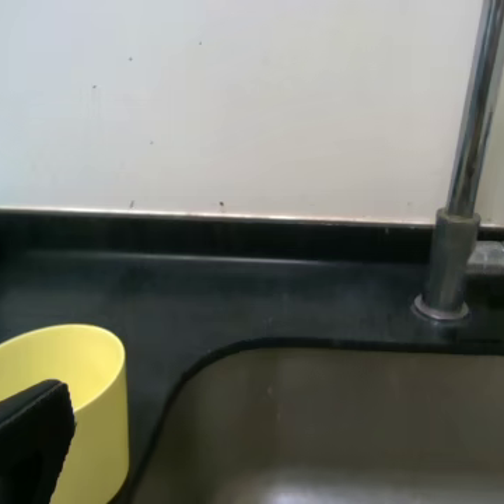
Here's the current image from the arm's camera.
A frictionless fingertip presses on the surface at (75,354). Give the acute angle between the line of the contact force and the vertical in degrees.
76
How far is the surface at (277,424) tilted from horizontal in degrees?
80
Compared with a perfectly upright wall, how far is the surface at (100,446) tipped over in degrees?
4
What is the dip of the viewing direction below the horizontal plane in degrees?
28
